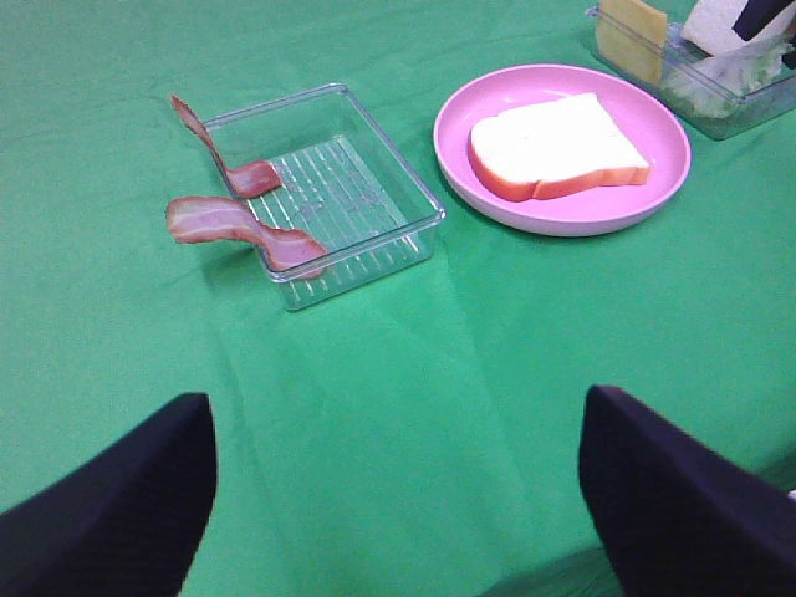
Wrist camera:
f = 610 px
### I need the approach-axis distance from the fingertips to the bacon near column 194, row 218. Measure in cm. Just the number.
29.2

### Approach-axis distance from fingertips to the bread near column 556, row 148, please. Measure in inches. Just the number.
16.3

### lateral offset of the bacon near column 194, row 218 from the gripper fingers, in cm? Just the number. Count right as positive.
-12.8

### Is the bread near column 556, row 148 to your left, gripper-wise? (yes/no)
No.

